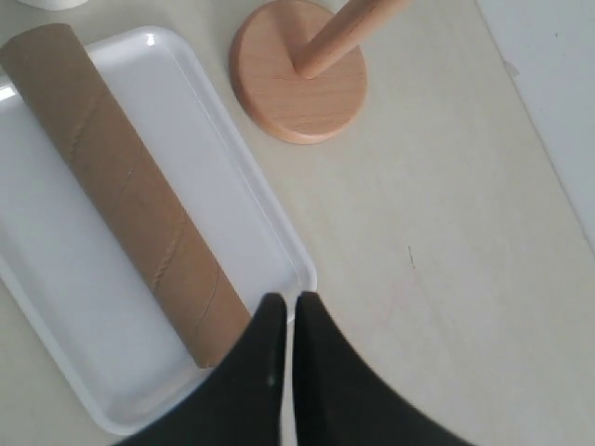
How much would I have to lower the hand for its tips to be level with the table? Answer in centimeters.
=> 25.2
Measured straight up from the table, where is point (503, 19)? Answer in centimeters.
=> 2.3
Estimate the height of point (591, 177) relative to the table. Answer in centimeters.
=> 3.8
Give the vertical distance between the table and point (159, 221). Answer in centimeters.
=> 5.4
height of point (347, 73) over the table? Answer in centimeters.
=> 2.2
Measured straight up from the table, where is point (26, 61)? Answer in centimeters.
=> 5.1
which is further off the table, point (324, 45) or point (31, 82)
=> point (324, 45)
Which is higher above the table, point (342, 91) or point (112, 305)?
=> point (342, 91)
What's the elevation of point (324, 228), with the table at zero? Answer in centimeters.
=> 0.0
